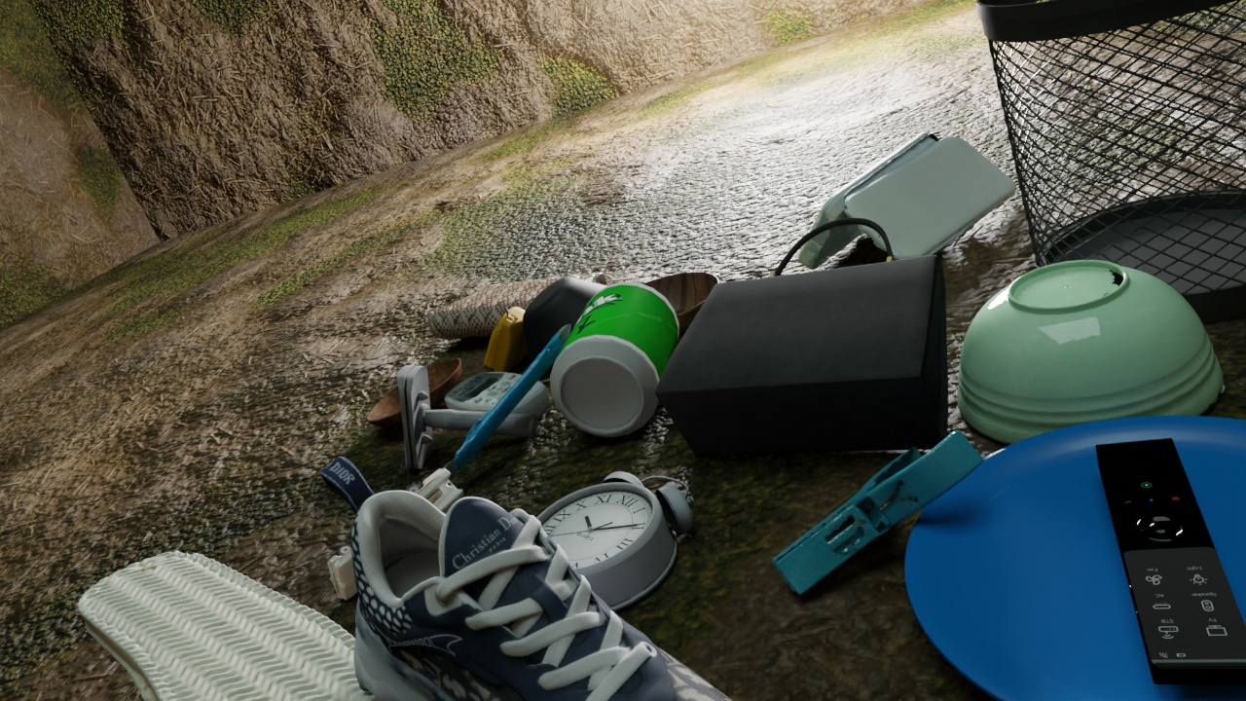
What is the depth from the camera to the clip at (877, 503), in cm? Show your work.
Opposite edges: (780, 575), (968, 440)
True span across the line of sight ≈ 12.9 cm
Span in the image = √((968 − 780)² + (575 − 440)²) = 231 px
Focal length ≈ 890 px
Depth = focal length × true span / span in the image = 890 × 12.9 / 231 = 49.7 cm
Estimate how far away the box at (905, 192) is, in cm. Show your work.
Opposite edges: (806, 267), (978, 151)
True span across the line of sight ≈ 20.8 cm
Span in the image = √((978 − 806)² + (267 − 151)²) = 207 px
Depth = focal length × true span / span in the image = 890 × 20.8 / 207 = 89.4 cm
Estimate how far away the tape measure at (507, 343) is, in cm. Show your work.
Opposite edges: (518, 306), (500, 371)
True span across the line of sight ≈ 6.9 cm
Span in the image = √((518 − 500)² + (371 − 306)²) = 67 px
Depth = focal length × true span / span in the image = 890 × 6.9 / 67 = 91.7 cm
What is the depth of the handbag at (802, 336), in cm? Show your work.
Opposite edges: (656, 389), (947, 389)
True span across the line of sight ≈ 20.8 cm
Span in the image = 947 − 656 = 291 px
Depth = focal length × true span / span in the image = 890 × 20.8 / 291 = 63.6 cm
